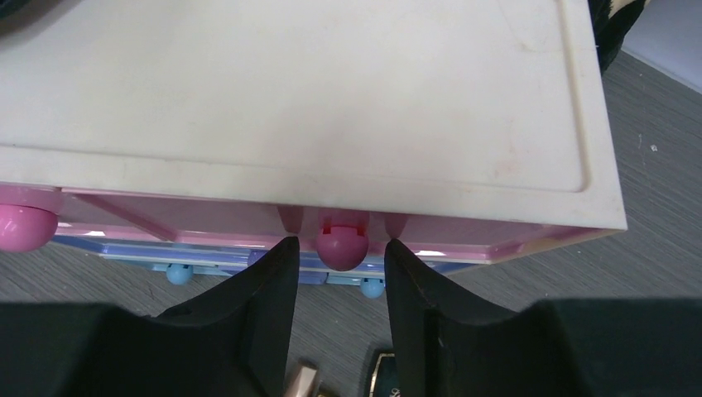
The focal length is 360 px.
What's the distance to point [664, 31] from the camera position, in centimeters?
Point [664, 31] sits about 41.4 centimeters away.
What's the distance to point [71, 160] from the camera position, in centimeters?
Point [71, 160] sits about 8.7 centimeters away.
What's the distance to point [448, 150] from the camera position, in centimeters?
Point [448, 150] sits about 10.1 centimeters away.
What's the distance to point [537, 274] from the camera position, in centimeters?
Point [537, 274] sits about 34.1 centimeters away.
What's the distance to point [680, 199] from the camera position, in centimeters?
Point [680, 199] sits about 37.9 centimeters away.
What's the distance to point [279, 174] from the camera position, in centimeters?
Point [279, 174] sits about 9.2 centimeters away.
